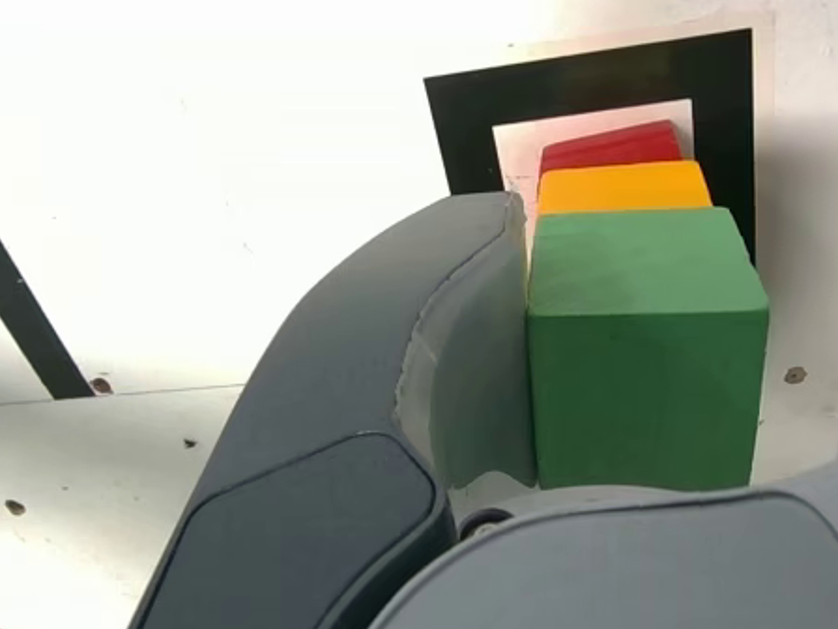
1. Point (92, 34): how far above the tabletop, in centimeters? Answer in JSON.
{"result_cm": 0.0}
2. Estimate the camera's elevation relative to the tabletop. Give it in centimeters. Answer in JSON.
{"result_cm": 21.8}
